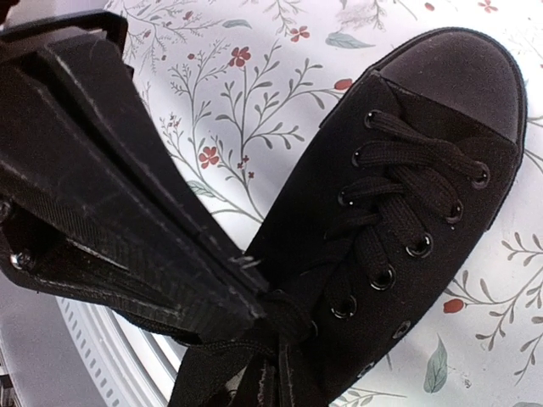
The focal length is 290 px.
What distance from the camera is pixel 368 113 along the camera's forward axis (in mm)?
110

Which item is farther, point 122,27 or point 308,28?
point 308,28

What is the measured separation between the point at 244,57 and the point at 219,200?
104mm

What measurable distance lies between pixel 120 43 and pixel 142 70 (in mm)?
181

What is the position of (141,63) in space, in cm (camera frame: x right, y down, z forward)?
(-12.9, -13.6, 24.2)

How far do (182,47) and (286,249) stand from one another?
20.3cm

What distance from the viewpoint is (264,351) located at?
80 mm

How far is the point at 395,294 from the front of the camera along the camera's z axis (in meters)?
0.085

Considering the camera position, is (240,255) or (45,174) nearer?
(45,174)

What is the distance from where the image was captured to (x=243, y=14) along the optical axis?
19.7 centimetres

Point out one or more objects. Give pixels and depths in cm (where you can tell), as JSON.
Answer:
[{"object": "shoe", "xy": [424, 127], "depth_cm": 9.5}, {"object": "black lace", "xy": [293, 320]}]

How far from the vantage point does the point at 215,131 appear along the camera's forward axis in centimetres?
18.6

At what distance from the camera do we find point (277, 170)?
163 mm

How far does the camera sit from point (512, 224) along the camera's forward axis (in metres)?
0.107

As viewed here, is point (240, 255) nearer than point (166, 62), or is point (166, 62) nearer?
point (240, 255)

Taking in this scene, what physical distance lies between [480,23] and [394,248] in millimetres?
158

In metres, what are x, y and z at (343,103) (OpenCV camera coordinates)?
(0.032, -0.045, 0.123)

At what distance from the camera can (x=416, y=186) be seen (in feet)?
0.290
